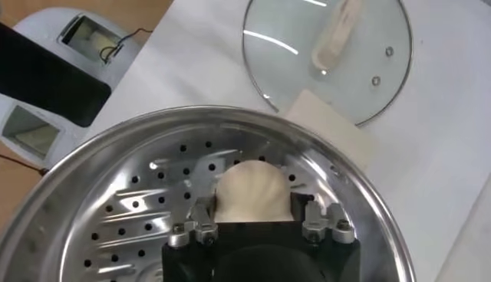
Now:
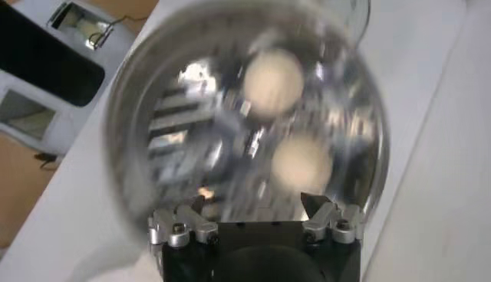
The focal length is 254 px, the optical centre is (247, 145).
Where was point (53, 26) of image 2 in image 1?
[63, 41]
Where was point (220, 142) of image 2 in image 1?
hidden
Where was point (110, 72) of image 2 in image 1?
[117, 90]
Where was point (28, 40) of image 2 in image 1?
[27, 63]
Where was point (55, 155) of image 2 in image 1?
hidden
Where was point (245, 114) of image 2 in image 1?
hidden
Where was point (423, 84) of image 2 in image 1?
[472, 159]
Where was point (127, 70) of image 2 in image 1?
[24, 213]
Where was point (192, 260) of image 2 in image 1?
on the gripper
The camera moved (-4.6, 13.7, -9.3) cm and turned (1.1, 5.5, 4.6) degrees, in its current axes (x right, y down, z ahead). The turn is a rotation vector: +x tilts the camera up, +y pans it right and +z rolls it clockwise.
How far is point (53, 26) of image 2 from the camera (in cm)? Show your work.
Same point in image 1: (63, 41)
Lens distortion: small
Without the rotation = (63, 41) rotated by (-1.1, -5.5, -4.6) degrees = (16, 56)
Shift in x = 16 - 53 = -37 px
Pixels from centre = 16 - 247 = -231 px
Depth = (focal length * move right - pixels from centre * move ahead) / shift = (254 * (-4.6) - (-231) * (-9.3)) / (-37) = (-1168.4 - 2148.3) / (-37) = -3316.7 / (-37) = 89.6 cm
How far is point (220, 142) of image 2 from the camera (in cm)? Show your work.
Same point in image 1: hidden, so can't triangulate
Estimated depth ~ 32.6 cm
